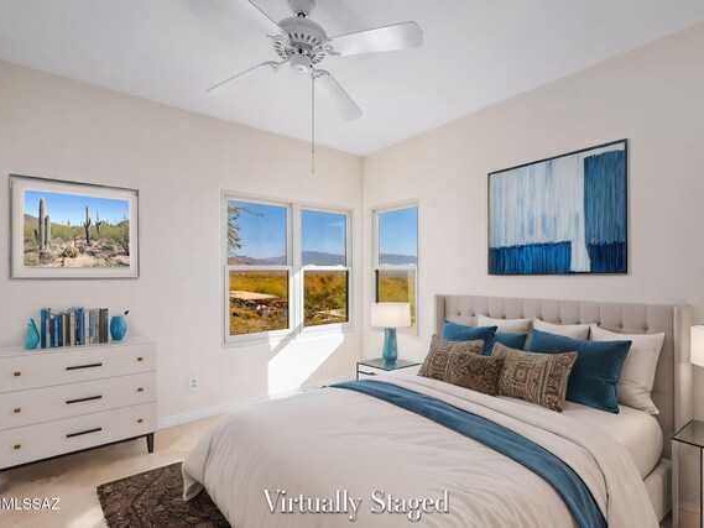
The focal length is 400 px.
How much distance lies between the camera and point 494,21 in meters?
2.29

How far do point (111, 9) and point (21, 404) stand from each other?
2.37m

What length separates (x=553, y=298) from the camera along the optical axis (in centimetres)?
300

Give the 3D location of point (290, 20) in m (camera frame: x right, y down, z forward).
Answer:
(-0.30, -1.18, 1.95)

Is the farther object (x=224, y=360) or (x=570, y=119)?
(x=224, y=360)

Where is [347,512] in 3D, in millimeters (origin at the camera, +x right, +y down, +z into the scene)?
(-17, 827, 1344)

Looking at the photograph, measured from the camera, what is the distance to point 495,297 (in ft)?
11.0

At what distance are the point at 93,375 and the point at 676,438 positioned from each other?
3456mm

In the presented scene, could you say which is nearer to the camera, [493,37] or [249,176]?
[493,37]

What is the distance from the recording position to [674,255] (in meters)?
2.40

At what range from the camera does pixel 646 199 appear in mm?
2525

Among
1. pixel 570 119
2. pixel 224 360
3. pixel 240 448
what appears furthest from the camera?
pixel 224 360

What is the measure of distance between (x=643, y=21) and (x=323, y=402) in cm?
281

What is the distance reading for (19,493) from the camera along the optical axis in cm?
239

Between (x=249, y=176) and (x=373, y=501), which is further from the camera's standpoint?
(x=249, y=176)

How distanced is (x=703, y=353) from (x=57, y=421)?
3.71 m

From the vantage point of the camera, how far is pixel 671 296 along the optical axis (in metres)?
2.41

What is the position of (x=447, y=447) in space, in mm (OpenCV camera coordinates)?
(405, 781, 1728)

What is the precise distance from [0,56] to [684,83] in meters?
4.30

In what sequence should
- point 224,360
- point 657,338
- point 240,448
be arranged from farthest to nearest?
point 224,360 > point 657,338 > point 240,448

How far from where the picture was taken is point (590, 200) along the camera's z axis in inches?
109

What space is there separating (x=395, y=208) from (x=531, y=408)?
2.81 meters

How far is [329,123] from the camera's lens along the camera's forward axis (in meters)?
3.78
